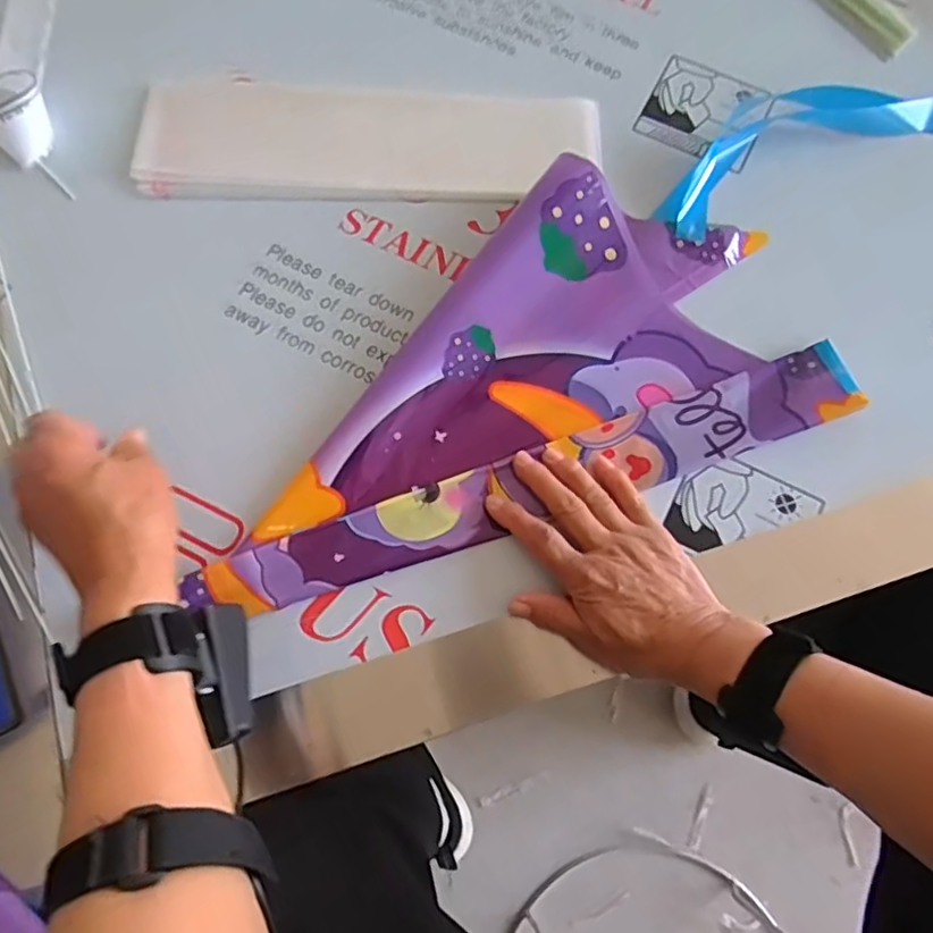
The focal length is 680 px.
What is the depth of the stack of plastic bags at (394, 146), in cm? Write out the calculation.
Edge pixels: (135, 140), (599, 146)
Physical size ≈ 36.7 cm
Apparent size = √((599 − 135)² + (146 − 140)²) = 464 px
Depth = focal length × physical size / apparent size = 680 × 36.7 / 464 = 53.8 cm
